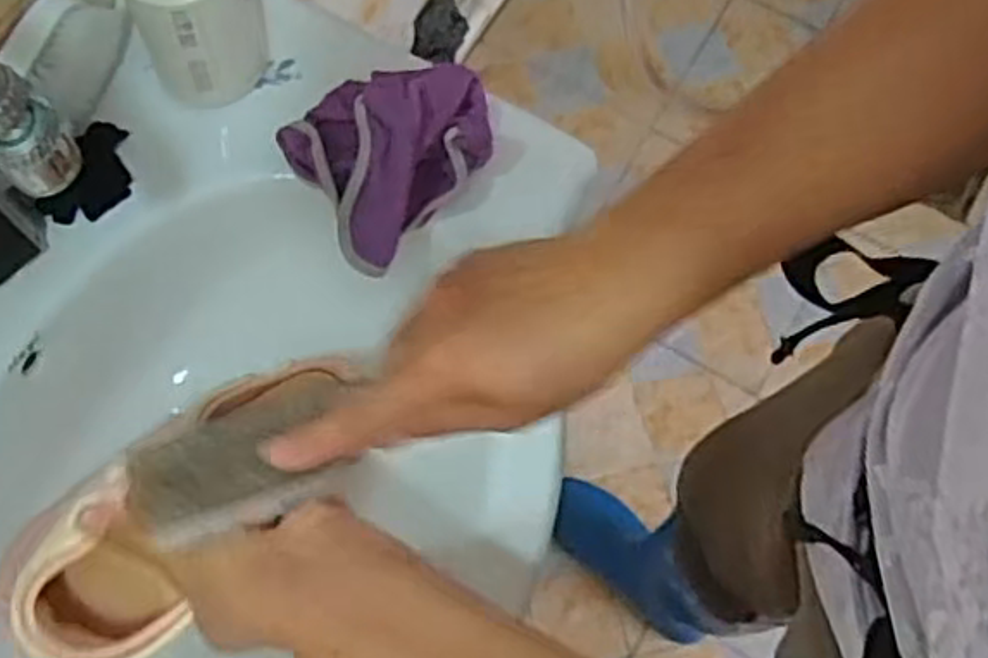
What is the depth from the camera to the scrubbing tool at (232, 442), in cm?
45.0
